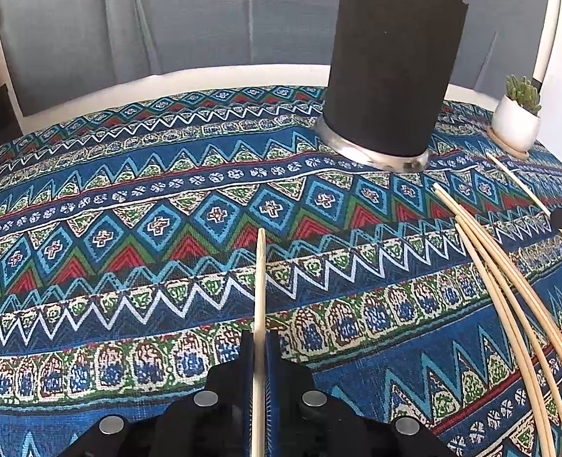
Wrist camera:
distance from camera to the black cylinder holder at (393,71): 19.2 centimetres
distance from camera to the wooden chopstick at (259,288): 13.3 centimetres
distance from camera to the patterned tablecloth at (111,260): 15.0 centimetres
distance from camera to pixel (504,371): 12.0 centimetres
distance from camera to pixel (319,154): 23.9 centimetres
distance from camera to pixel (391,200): 20.9 centimetres
